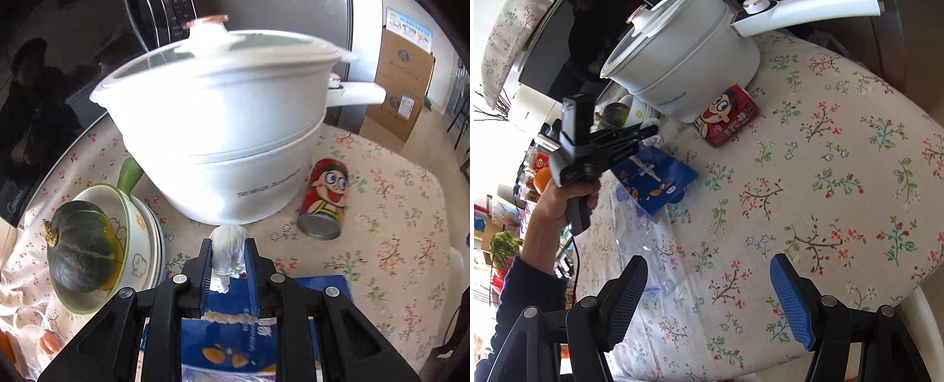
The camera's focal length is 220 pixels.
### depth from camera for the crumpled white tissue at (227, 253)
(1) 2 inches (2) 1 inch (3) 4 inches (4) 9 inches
(3)

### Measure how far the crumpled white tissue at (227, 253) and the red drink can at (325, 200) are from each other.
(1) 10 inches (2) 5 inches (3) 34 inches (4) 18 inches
(2)

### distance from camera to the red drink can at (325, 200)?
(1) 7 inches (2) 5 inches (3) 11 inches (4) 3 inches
(1)

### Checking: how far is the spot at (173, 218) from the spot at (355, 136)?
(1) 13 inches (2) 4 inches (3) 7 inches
(1)

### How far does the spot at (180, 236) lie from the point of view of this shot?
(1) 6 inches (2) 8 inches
(2)

